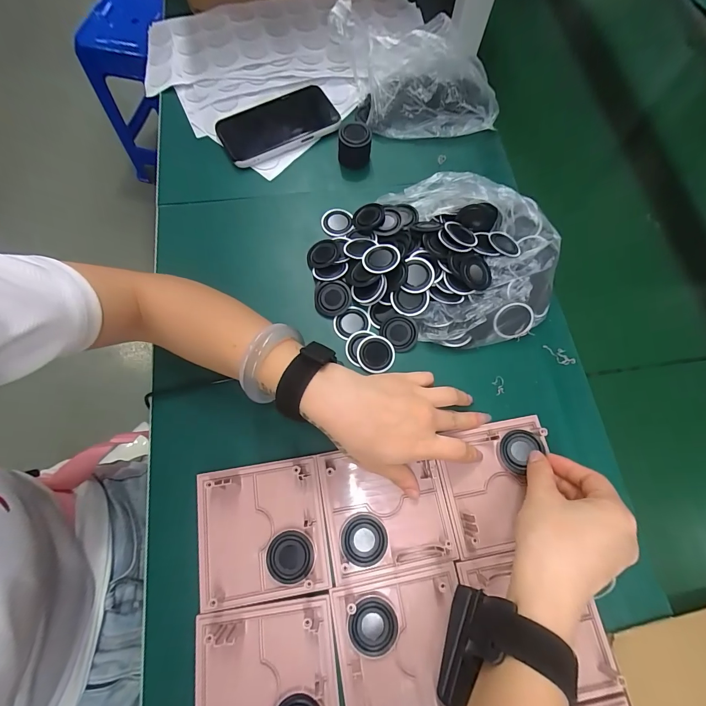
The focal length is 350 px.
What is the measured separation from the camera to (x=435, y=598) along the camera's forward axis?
0.290 meters

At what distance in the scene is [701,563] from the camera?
1.046 feet

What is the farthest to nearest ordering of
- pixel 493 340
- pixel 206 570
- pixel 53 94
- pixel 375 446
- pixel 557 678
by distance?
pixel 53 94
pixel 493 340
pixel 206 570
pixel 375 446
pixel 557 678

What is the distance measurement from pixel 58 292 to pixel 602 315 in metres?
0.582

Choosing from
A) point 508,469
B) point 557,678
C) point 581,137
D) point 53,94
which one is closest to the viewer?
point 557,678

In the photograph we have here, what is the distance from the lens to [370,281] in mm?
359

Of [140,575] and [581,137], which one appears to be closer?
[140,575]

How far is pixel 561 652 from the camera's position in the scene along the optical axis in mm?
188

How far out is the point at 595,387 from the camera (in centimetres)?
37.5

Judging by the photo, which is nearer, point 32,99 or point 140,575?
point 140,575

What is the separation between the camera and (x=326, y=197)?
420mm

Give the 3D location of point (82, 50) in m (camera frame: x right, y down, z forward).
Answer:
(-0.792, -0.886, 1.018)

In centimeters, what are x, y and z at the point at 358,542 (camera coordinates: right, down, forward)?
(0.4, 16.1, 29.6)

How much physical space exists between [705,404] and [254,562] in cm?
48.2

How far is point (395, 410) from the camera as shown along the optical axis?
266 mm

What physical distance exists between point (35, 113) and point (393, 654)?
1.833 m

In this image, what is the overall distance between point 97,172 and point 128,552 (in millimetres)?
1592

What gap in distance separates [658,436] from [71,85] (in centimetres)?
172.7

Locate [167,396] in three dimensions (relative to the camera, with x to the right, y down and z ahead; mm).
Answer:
(-183, 43, 342)

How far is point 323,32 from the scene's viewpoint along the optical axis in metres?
0.504

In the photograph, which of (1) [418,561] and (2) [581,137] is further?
(2) [581,137]

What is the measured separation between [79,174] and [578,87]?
67.35 inches

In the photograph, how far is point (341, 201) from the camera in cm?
41.8
